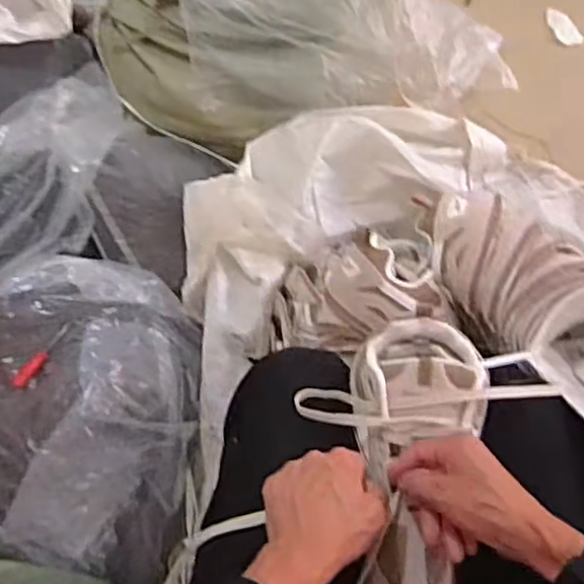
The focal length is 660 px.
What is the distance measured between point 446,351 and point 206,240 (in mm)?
439

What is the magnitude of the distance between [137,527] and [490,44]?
1.006 meters

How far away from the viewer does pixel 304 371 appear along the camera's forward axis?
623 millimetres

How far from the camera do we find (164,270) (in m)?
0.975

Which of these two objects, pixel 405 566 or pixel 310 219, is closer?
pixel 405 566

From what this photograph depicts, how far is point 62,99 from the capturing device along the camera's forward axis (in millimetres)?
1061

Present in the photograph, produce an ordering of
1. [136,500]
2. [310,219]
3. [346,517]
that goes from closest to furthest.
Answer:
[346,517]
[136,500]
[310,219]

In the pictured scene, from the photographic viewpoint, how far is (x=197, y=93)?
106.0 cm

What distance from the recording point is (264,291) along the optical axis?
90.6 cm

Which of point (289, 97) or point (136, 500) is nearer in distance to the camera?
point (136, 500)

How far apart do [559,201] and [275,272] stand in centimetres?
50.2

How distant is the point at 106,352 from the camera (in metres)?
0.830

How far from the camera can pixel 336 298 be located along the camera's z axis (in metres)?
0.705

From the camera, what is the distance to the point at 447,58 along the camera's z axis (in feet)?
3.800

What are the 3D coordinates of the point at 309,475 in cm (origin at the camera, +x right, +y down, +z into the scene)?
(1.5, 13.1, 50.3)

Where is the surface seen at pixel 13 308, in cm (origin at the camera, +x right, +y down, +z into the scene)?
(-34.5, 1.6, 85.6)

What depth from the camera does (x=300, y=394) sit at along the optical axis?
0.575 metres

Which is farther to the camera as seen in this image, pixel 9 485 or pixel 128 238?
pixel 128 238

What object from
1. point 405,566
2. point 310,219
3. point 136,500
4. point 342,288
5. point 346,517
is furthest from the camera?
point 310,219

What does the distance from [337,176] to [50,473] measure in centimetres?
55.5

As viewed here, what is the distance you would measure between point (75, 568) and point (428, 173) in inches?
26.20

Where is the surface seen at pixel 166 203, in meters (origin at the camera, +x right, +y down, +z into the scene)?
(-0.184, -0.136, 0.983)

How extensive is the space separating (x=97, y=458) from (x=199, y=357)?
19.1 centimetres
